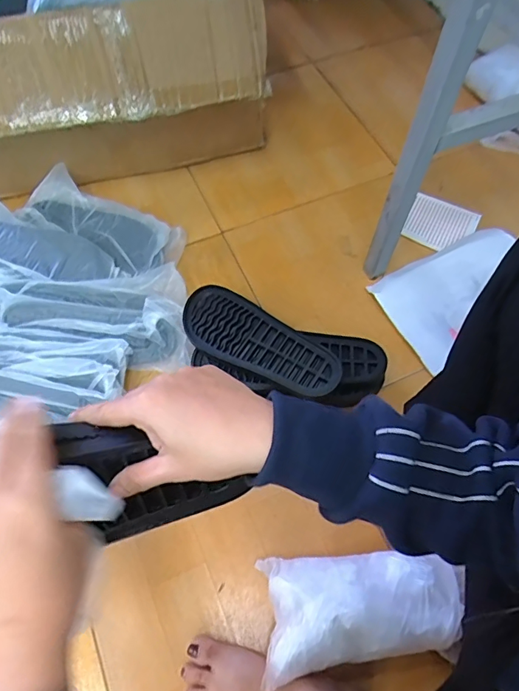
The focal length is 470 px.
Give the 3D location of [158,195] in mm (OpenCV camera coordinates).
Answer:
(-203, -303, 944)

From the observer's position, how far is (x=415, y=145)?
60.4 centimetres

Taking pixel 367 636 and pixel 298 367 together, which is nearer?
pixel 367 636

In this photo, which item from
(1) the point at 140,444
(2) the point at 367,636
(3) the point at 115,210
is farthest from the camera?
(3) the point at 115,210

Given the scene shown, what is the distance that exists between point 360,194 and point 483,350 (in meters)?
0.580

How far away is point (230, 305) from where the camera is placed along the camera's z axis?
2.400 ft

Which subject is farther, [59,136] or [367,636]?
[59,136]

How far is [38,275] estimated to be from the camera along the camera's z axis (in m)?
0.764

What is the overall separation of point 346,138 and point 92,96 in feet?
1.903

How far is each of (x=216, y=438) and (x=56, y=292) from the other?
560 mm

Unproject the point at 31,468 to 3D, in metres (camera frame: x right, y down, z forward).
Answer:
(-0.139, 0.075, 0.285)

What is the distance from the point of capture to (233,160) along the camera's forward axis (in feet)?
3.128

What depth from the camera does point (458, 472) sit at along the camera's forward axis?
1.036 feet

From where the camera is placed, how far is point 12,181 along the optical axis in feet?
3.000

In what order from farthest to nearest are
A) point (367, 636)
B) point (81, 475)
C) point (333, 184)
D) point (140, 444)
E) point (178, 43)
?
1. point (333, 184)
2. point (178, 43)
3. point (367, 636)
4. point (140, 444)
5. point (81, 475)

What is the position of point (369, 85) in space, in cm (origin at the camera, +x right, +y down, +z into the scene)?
(24.3, -57.6, 103.5)

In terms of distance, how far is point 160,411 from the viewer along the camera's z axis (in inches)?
12.13

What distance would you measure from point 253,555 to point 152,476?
0.371 metres

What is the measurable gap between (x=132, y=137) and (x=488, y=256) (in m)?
0.706

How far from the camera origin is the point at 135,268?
0.825 meters

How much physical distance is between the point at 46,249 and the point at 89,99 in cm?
24.9

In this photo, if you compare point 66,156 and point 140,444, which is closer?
point 140,444

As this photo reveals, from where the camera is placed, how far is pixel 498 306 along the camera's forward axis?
1.303 feet
